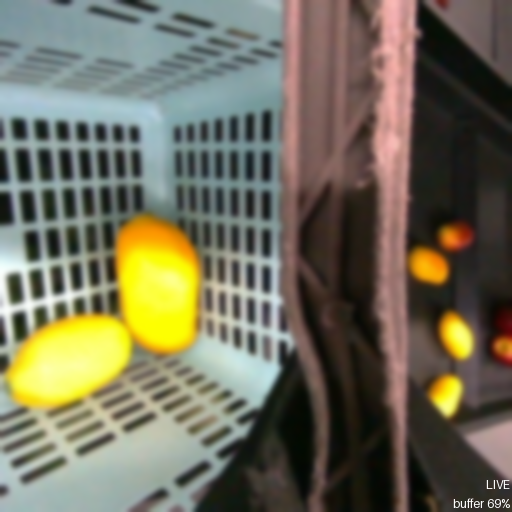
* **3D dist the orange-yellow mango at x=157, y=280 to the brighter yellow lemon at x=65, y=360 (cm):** 7.6
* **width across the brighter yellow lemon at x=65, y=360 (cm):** 5.3
